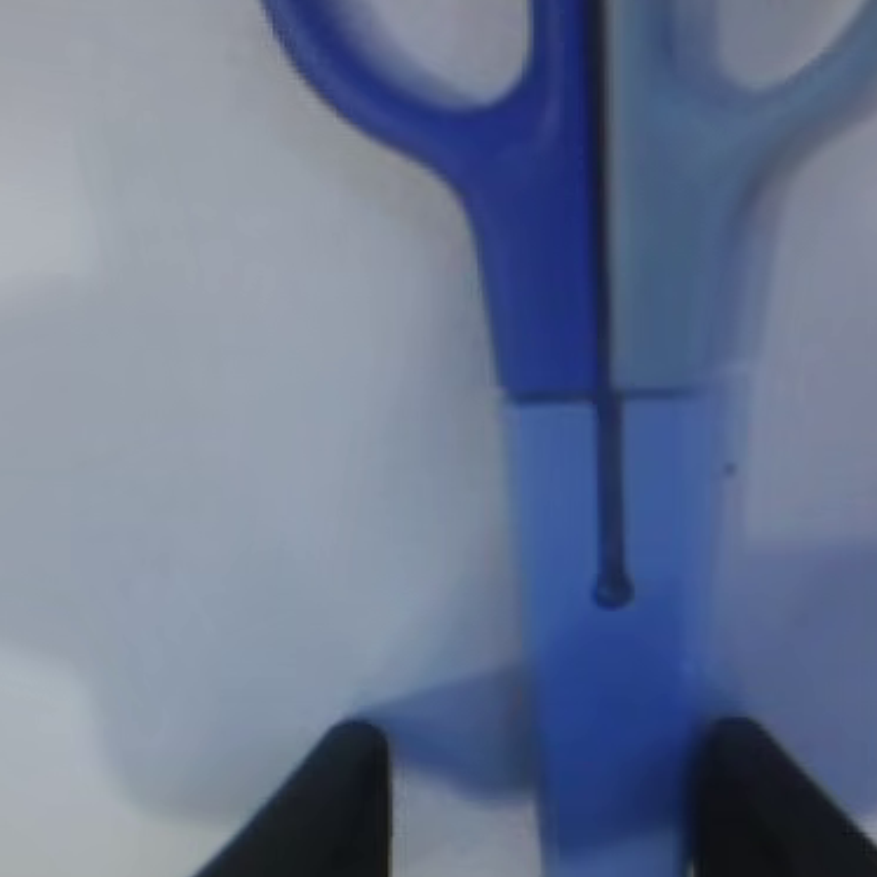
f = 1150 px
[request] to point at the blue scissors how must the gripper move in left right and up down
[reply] right 0.4 cm; up 6.3 cm
